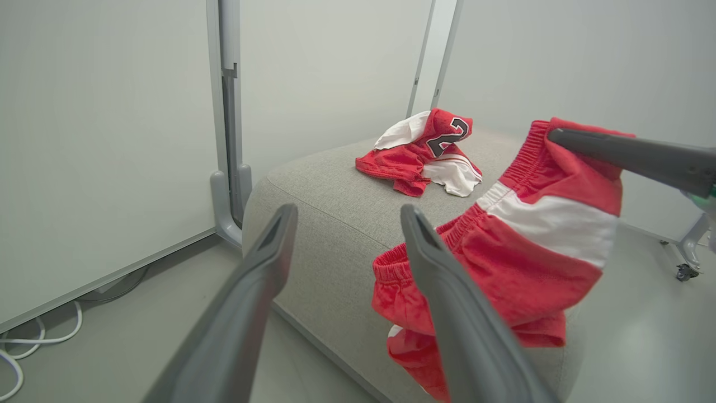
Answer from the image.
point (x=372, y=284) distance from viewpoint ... 35 centimeters
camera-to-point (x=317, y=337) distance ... 46 centimeters
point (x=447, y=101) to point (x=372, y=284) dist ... 125 centimeters
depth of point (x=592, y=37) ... 96 centimeters
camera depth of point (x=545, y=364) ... 27 centimeters
